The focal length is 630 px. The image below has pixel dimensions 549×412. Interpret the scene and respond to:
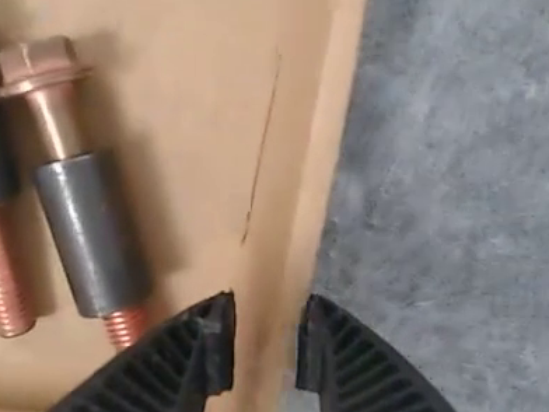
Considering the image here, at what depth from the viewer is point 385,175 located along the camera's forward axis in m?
0.157

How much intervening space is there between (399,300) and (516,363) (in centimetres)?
3.7

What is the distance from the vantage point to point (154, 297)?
0.516ft

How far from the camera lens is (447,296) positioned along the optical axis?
0.162m

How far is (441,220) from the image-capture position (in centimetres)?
16.0

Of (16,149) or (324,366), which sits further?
(16,149)

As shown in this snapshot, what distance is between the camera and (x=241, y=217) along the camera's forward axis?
0.519 ft

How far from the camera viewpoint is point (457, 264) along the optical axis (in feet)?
0.529

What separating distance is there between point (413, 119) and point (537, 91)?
1.31 inches

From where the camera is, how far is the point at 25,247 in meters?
0.152

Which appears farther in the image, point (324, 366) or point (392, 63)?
point (392, 63)

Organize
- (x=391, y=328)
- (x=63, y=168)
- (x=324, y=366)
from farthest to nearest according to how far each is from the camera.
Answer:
(x=391, y=328) > (x=63, y=168) > (x=324, y=366)

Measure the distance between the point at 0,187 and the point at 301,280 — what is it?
2.77 inches

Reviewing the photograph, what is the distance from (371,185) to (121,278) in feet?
0.211

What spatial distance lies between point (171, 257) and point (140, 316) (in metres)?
0.016

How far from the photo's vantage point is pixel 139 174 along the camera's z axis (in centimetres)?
15.3

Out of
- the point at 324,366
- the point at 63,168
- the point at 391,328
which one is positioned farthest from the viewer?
the point at 391,328

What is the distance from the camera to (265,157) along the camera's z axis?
0.495ft

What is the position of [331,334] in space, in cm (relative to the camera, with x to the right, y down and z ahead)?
(1.0, 2.3, 11.5)

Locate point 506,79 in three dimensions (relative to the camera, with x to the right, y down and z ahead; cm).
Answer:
(5.9, -3.2, 15.9)

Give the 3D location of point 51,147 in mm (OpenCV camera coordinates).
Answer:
(-50, -13, 142)

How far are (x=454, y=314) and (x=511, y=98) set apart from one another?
5.7 cm

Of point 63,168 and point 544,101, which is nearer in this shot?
point 63,168
